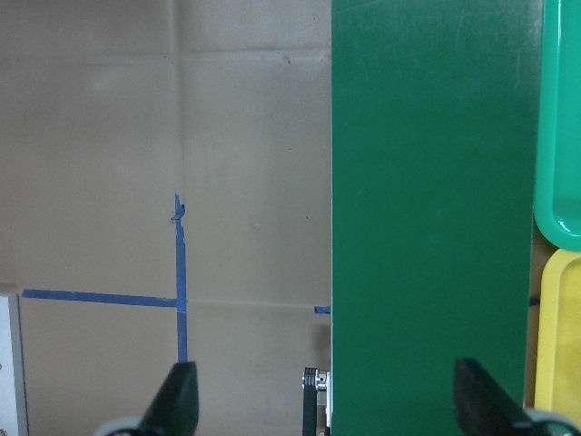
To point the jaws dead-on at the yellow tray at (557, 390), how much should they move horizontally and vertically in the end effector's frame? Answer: right by 232 mm, then down by 121 mm
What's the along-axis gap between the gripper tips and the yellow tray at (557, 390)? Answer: 213 mm
